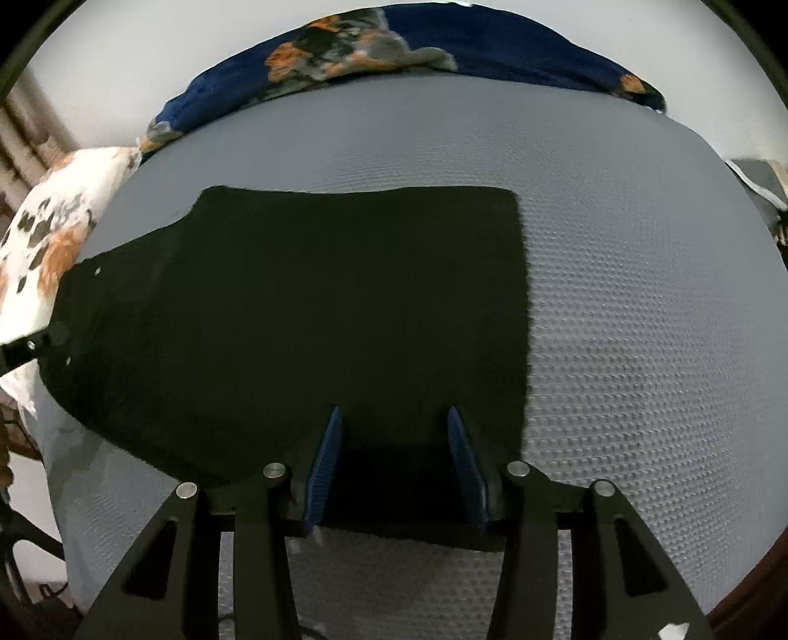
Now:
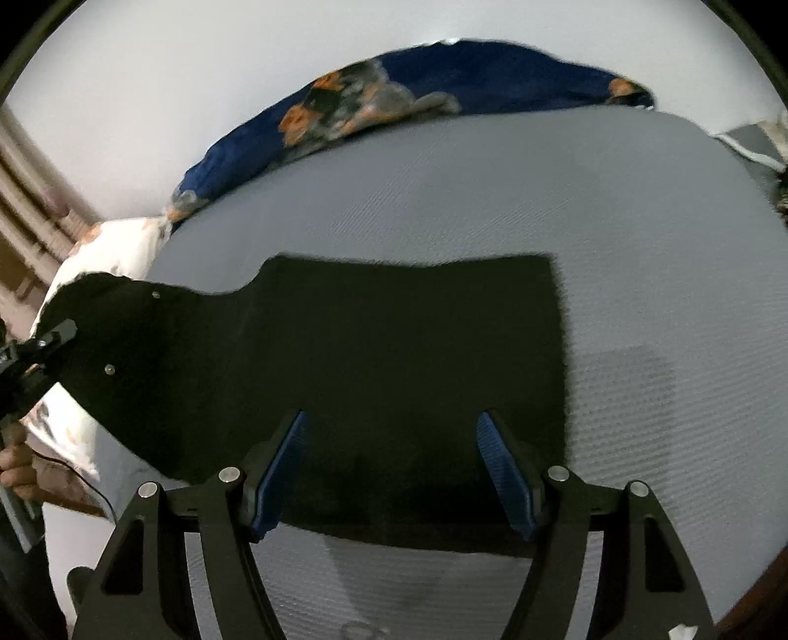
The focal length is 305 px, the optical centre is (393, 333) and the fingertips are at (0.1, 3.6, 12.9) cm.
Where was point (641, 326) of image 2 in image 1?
[615, 314]
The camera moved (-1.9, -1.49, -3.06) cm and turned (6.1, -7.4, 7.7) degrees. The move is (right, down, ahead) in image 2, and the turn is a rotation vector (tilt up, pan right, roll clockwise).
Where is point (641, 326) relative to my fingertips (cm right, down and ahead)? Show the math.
Match in image 1: (615, 314)
Lens distortion: too large to triangulate
Depth by eye ~ 16.6 cm
Right of the camera ~ 17.9 cm
Down from the camera ~ -0.5 cm
From the fingertips = (right, down, depth) - fingertips = (17.9, -0.5, 16.6) - (0.1, 3.6, 12.9) = (17.8, -4.1, 3.7) cm
If I closed now, would that point be between the fingertips? no
